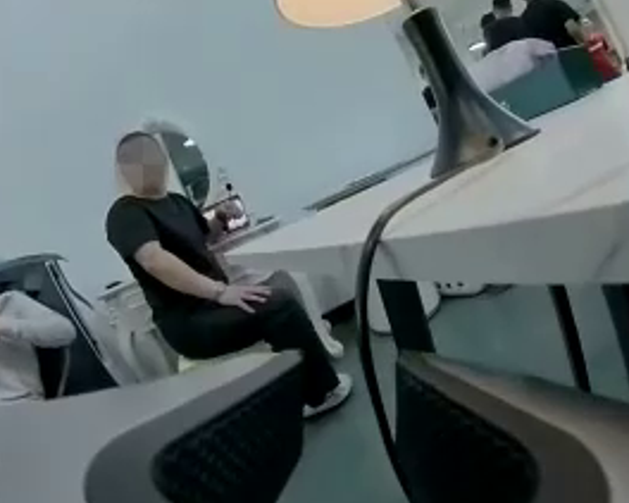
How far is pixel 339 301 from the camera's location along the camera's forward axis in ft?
6.69

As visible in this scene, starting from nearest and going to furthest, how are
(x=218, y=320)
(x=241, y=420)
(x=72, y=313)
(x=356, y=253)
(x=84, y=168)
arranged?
(x=241, y=420), (x=356, y=253), (x=218, y=320), (x=72, y=313), (x=84, y=168)

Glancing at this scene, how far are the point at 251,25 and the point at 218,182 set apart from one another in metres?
1.06

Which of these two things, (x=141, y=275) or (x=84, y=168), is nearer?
(x=141, y=275)

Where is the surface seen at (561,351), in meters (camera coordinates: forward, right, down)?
(0.999, 0.763, 0.346)

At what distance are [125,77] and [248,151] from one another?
89.1 centimetres

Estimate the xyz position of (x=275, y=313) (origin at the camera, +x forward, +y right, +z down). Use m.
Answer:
(1.125, -0.121, 0.191)

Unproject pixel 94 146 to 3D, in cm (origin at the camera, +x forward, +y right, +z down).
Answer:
(184.7, -127.1, -55.0)

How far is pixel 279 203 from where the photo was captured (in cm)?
204.4

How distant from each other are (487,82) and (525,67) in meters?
0.08

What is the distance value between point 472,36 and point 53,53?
463.0 cm

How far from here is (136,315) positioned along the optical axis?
5.347 ft

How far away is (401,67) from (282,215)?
128.7 cm

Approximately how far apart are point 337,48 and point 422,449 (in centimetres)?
242.0

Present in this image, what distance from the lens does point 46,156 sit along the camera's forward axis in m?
1.78

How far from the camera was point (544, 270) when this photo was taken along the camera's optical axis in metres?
0.06

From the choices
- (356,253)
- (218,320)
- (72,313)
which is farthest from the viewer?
(72,313)

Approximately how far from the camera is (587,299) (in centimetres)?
114.4

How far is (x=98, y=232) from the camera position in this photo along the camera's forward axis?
1856 millimetres

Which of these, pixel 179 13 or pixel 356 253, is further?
pixel 179 13

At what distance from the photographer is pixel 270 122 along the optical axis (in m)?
2.04

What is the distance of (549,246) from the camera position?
0.06 m
